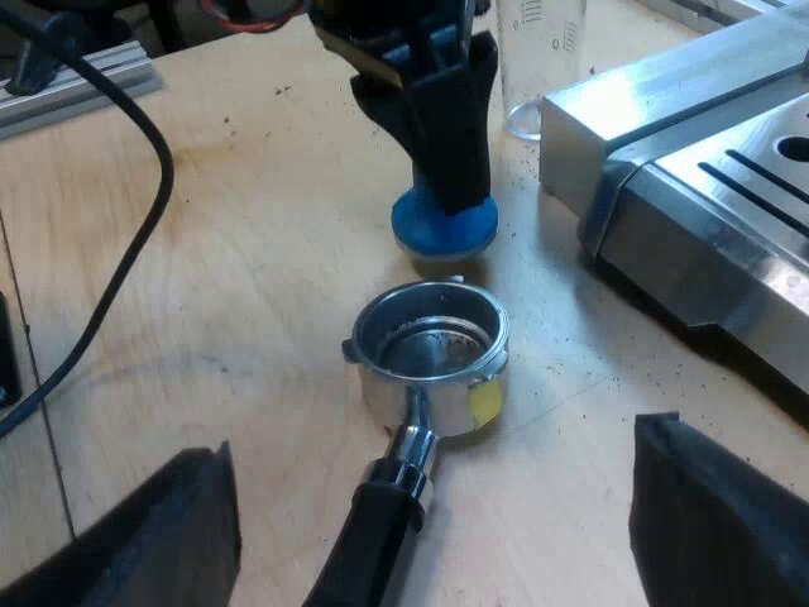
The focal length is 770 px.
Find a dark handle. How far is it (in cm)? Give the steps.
Location: (383, 524)
Edges: (338, 541), (397, 568)
Span in pixels = √((397 - 338)² + (568 - 541)²) = 65 px
True span ≈ 2.0 cm
Depth = focal length × true span / span in pixels = 770 × 2.0 / 65 = 23.7 cm
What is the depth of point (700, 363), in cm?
31.8
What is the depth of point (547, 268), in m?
0.367
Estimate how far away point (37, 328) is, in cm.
36.9
